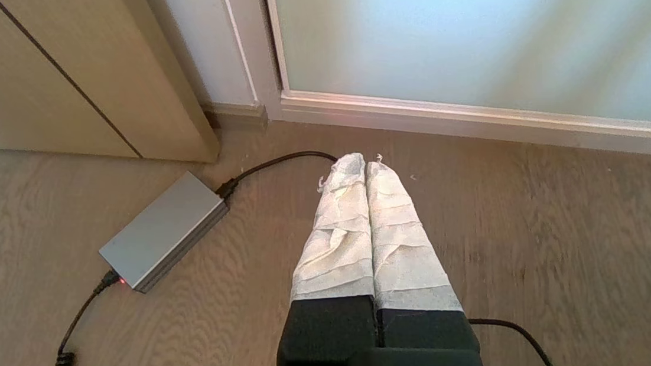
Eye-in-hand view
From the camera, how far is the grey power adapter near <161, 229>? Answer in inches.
27.7 inches
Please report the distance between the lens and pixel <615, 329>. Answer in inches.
26.4 inches
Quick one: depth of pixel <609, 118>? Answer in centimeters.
77.7 centimeters
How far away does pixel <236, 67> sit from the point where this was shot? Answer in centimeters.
69.9 centimeters
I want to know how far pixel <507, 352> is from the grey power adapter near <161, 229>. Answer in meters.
0.657 meters
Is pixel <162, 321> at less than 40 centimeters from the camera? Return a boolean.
false
